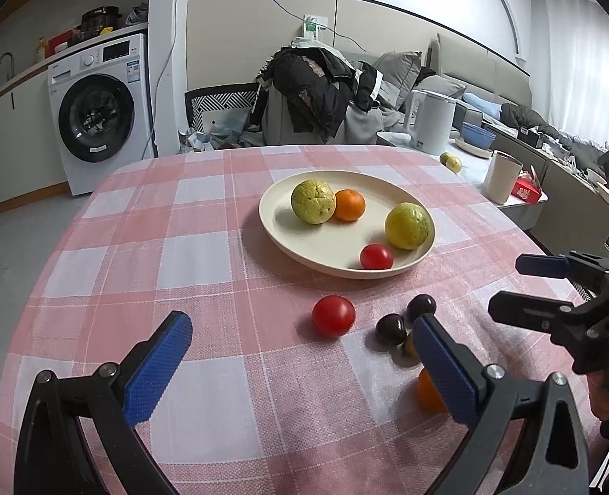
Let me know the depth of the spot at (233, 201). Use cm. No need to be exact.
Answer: 32 centimeters.
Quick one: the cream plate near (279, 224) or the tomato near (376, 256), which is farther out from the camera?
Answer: The cream plate.
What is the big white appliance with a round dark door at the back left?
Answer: It is a front-loading washing machine.
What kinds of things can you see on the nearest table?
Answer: A plate, green and orange fruits, red tomatoes, small dark round fruits and a checked tablecloth
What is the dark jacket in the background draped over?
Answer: A chair
